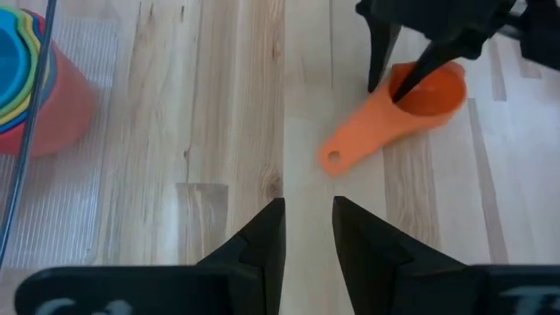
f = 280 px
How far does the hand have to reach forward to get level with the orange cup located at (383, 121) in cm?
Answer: 12.6 centimetres.
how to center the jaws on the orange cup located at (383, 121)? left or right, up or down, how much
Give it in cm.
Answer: Right: 7.0 centimetres, then up: 0.8 centimetres.
